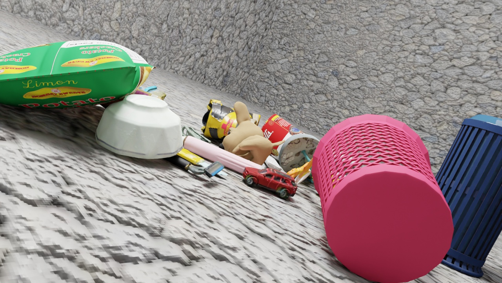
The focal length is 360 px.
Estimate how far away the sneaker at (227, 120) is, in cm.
85.7
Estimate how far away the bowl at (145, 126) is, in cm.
48.9
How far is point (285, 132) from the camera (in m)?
0.810
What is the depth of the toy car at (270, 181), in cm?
57.9
